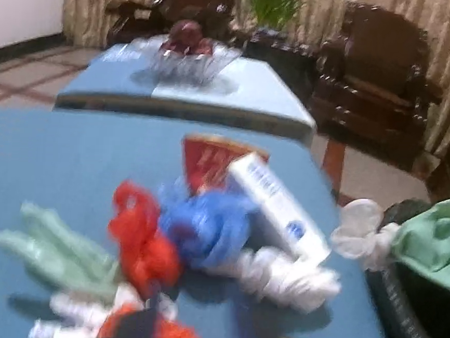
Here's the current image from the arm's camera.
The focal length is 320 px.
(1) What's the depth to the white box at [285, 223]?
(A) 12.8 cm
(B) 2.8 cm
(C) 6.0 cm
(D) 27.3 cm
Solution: D
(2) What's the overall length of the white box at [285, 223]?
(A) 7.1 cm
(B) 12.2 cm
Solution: B
